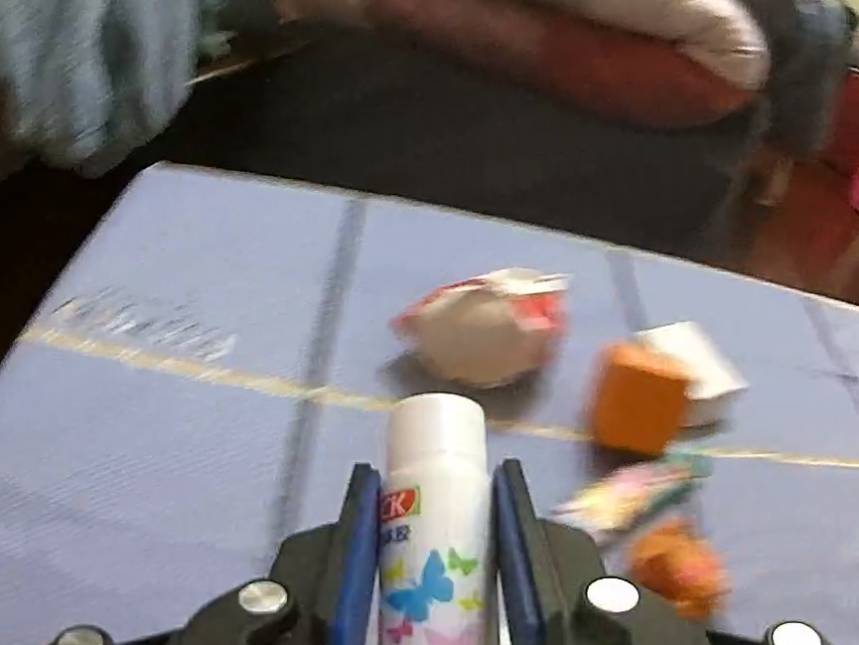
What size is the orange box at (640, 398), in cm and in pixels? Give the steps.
Physical size ≈ 4.2 cm
Edge pixels: (630, 450), (650, 351)
Apparent size = √((650 - 630)² + (450 - 351)²) = 101 px
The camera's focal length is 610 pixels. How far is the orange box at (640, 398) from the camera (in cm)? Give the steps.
Distance = focal length × physical size / apparent size = 610 × 4.2 / 101 = 25.4 cm
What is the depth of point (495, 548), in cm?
10.8
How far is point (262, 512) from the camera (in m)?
0.204
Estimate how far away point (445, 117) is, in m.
0.628
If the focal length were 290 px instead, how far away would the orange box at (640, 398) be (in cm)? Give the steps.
Distance = focal length × physical size / apparent size = 290 × 4.2 / 101 = 12.1 cm
